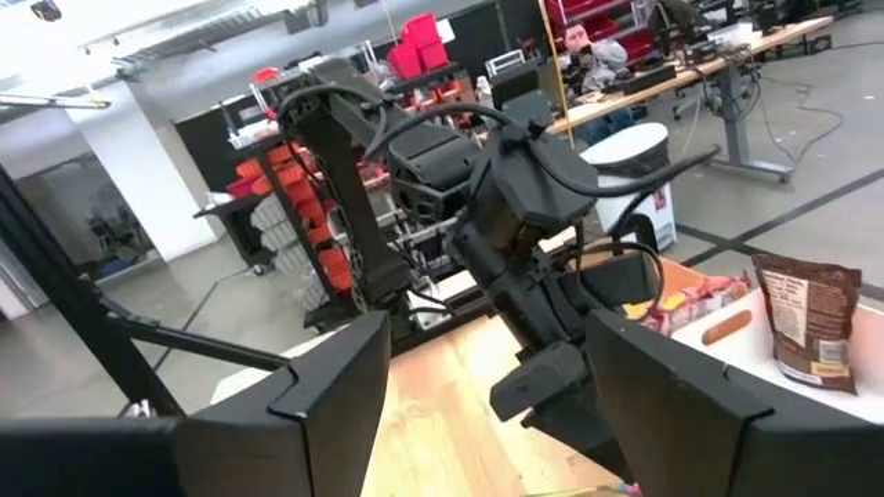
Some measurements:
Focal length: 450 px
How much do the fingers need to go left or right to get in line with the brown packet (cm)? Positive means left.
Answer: -28.7
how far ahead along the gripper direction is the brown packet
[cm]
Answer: 22.8
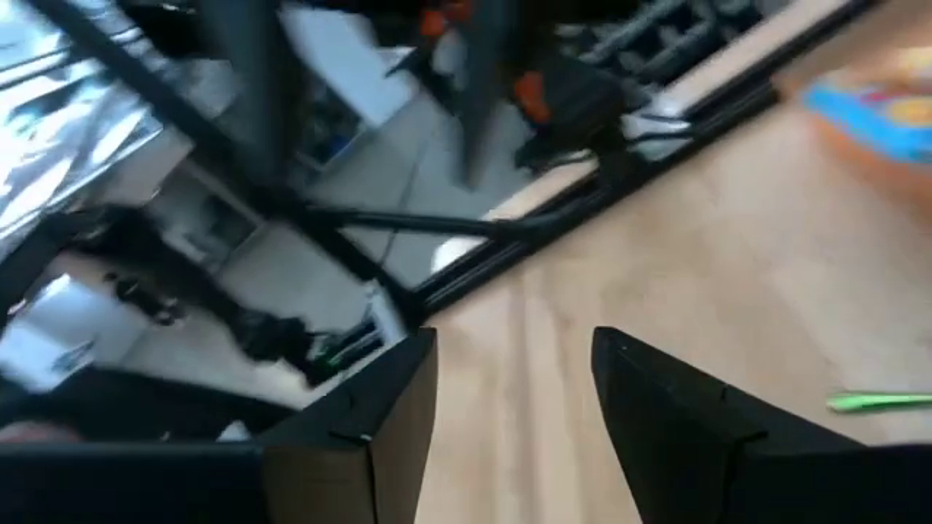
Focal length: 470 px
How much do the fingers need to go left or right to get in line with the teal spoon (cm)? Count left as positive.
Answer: -22.2
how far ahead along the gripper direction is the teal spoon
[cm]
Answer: 13.8
